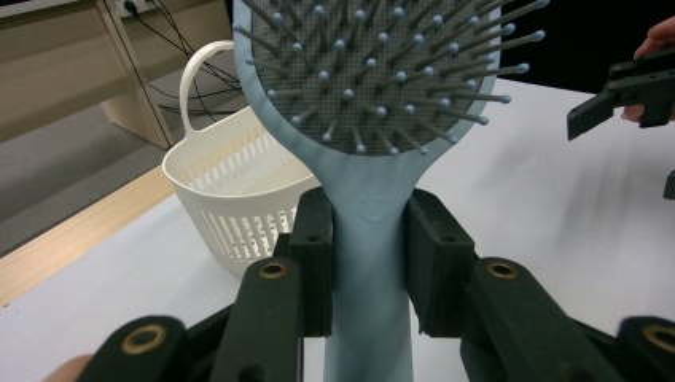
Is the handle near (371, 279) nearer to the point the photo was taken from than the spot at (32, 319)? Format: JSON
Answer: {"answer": true}
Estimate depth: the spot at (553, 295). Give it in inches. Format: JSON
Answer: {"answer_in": 10.2}
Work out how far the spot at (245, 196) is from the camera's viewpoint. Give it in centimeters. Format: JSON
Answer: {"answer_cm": 20.6}
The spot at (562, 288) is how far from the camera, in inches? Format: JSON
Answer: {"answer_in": 10.4}
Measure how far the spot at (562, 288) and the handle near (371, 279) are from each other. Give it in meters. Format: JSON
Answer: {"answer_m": 0.244}
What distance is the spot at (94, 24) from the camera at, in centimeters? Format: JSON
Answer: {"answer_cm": 131.6}
